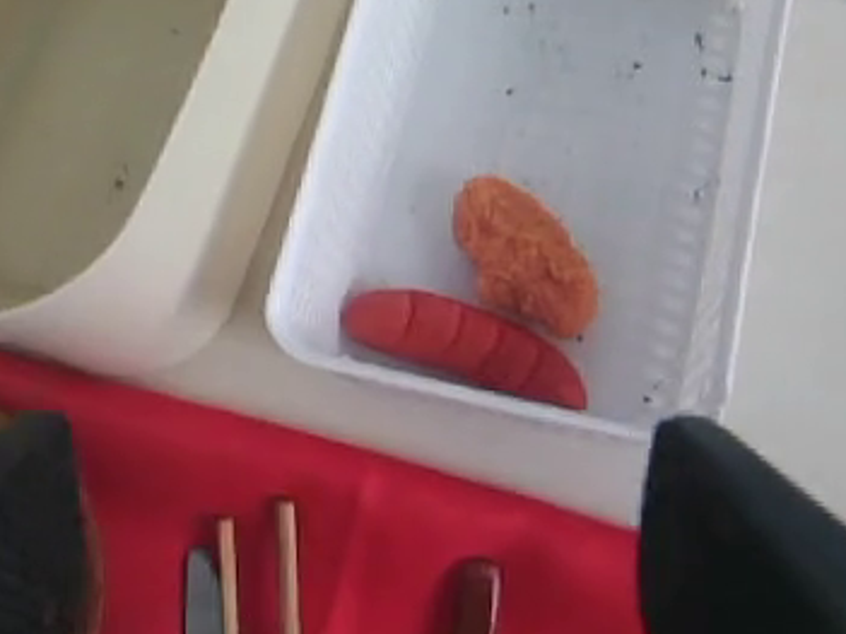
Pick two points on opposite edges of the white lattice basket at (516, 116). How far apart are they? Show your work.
True size ≈ 14.4 cm
Edges: (331, 87), (762, 155)
Size in pixels = √((762 - 331)² + (155 - 87)²) = 436 px
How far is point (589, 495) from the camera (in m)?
0.433
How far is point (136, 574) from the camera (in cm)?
44.8
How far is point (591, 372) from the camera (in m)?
0.445
